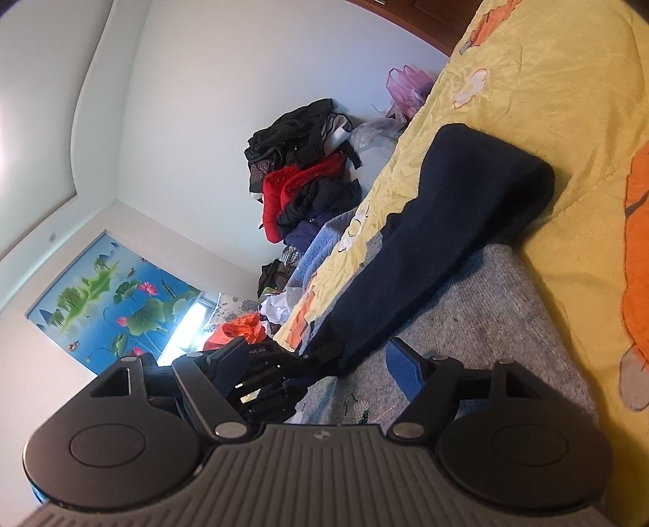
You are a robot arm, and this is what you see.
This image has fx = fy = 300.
Does the spot at (x=505, y=242) fall at a range of less than 0.3 meters from the camera?
yes
Camera distance of the spot at (x=301, y=245)?
1.68 meters
How far apart are the spot at (x=301, y=245) and the spot at (x=299, y=56) in real space, point to point?
1.36 meters
Could you estimate how far the spot at (x=299, y=56) is from the camera?
1.71 meters
Straight-line distance, the spot at (x=334, y=190) to the spot at (x=226, y=30)?
1.54 meters
Tell me the distance between the camera and the spot at (x=108, y=380).
0.07 meters
Estimate how far from the lens the spot at (x=493, y=207) is.
0.12 meters
